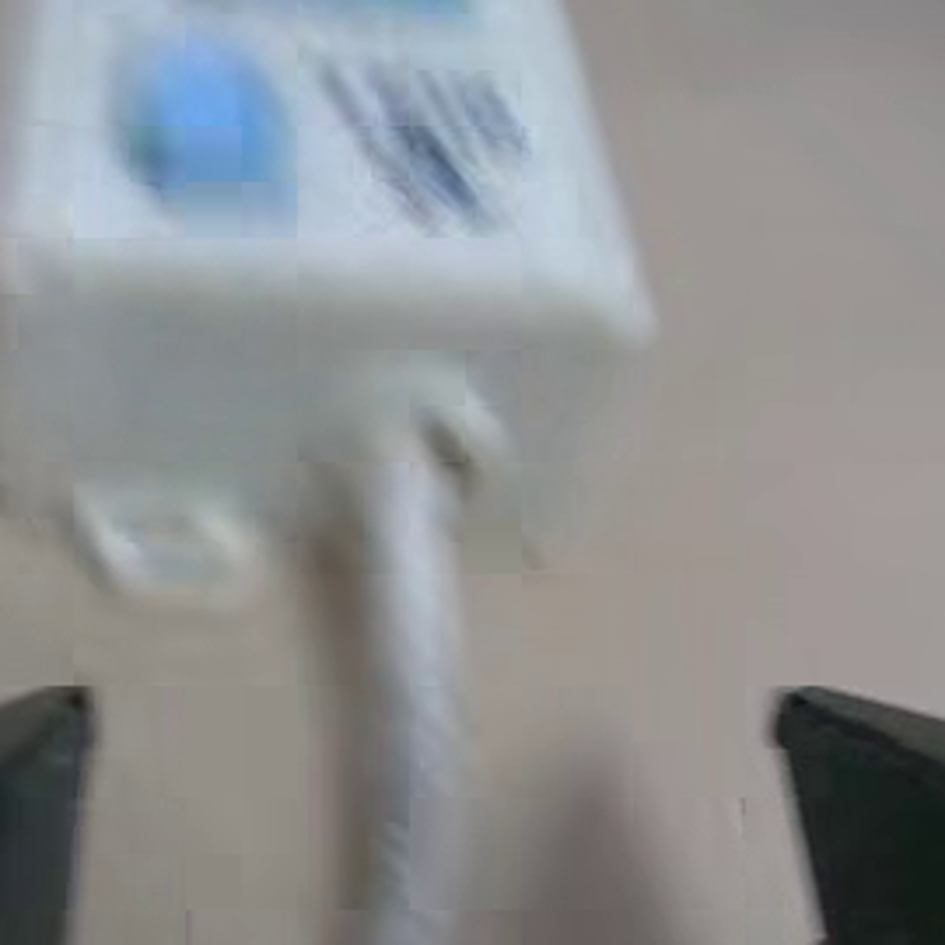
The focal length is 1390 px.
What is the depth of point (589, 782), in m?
0.13
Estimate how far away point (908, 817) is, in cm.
8.4
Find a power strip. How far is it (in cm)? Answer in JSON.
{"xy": [292, 201], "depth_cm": 12.5}
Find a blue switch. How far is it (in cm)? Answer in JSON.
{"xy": [208, 141], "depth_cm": 12.8}
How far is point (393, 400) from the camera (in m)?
0.13
